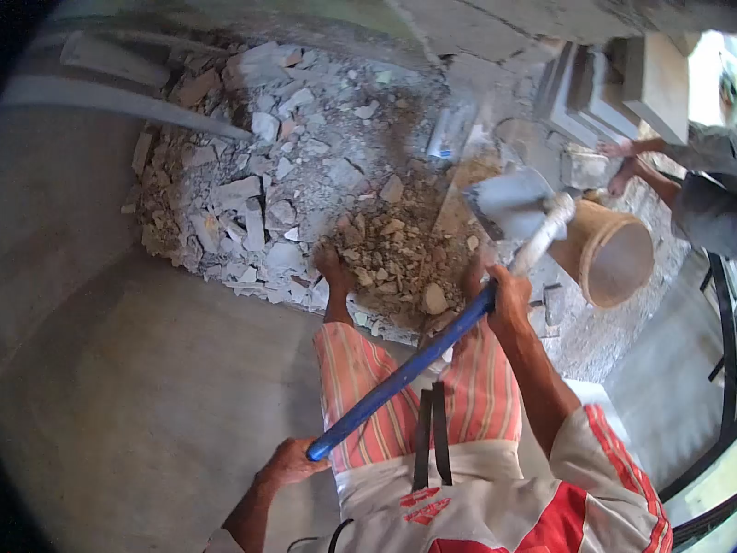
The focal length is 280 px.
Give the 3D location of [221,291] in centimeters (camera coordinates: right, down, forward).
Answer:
(-61.8, 6.1, 106.6)

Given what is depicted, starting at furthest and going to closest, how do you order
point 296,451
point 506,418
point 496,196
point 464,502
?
point 496,196, point 506,418, point 296,451, point 464,502

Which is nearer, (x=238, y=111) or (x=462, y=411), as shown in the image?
(x=462, y=411)

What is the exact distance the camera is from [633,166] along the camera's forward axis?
627mm

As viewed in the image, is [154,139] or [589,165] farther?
[154,139]

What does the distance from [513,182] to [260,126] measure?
86.5cm

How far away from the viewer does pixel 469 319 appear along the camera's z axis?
0.417 metres

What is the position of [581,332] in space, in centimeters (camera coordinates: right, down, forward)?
(107.1, 28.6, 111.3)

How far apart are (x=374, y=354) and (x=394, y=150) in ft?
2.307

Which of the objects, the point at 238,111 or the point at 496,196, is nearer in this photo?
the point at 496,196

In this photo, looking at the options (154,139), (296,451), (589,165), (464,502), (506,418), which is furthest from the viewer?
(154,139)

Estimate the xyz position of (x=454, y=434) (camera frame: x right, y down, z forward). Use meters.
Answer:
(0.162, 0.309, 0.470)

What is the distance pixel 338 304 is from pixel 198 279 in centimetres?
67.1

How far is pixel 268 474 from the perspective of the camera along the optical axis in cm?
36.4

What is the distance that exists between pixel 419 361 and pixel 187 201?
0.965 m

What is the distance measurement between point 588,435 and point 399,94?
1.045m

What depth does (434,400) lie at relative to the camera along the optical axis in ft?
1.552

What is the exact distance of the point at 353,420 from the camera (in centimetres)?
41.9

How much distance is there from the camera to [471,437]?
1.464ft

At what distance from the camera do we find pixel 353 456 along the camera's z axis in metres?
0.460

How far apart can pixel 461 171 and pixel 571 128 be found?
1.311ft

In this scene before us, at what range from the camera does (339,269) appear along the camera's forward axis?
0.974 metres

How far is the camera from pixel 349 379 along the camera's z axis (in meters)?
0.566
